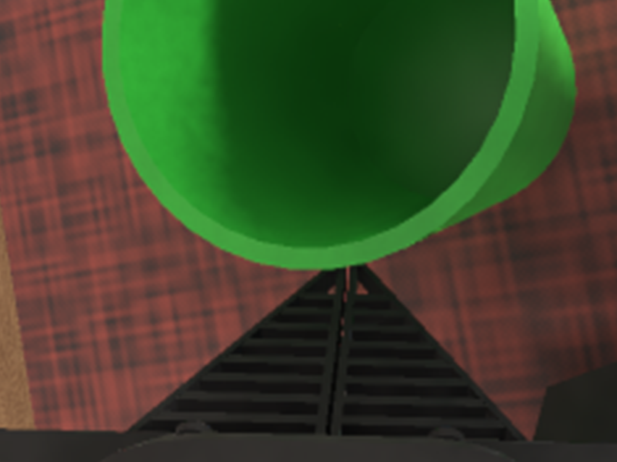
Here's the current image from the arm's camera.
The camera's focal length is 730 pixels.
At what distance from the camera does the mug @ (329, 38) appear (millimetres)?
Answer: 182mm.
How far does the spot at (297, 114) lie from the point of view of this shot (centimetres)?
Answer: 17.0cm.
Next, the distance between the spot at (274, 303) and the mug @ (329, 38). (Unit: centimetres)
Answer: 8.1cm.
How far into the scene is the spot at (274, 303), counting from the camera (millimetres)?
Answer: 222mm.
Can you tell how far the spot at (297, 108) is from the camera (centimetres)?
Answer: 17.1cm.
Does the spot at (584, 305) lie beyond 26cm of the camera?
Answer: No.
